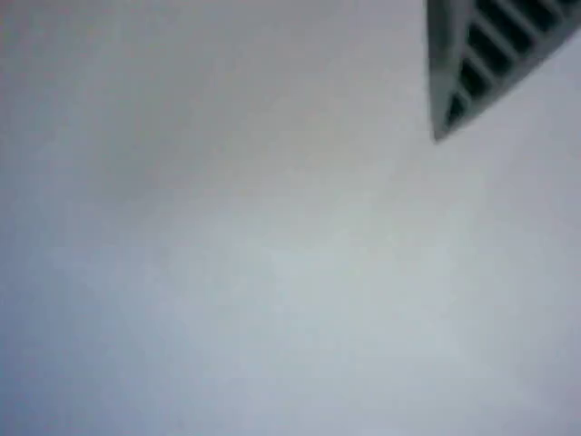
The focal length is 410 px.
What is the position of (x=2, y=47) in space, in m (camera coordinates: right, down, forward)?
(-0.130, -0.077, 0.184)

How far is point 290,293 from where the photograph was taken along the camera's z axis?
159 millimetres

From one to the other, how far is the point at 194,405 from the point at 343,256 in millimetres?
78

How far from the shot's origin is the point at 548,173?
0.169m

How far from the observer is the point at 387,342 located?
15.4 cm

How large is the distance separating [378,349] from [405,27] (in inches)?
5.52

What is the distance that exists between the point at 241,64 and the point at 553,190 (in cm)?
14.1

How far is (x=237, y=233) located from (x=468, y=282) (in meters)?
0.092

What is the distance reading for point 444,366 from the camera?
15.1 centimetres

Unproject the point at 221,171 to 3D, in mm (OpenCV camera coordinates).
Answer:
(-28, -20, 171)

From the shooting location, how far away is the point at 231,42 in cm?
18.6

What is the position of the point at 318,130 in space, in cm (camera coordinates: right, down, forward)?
(1.2, -3.7, 17.5)

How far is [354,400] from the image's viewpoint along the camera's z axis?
0.489 feet

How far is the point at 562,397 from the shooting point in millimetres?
148

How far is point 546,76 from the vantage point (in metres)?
0.179

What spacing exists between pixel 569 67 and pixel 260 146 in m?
0.140

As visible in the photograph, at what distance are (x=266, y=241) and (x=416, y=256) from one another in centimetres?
5.9

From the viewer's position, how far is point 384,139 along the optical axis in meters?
0.174
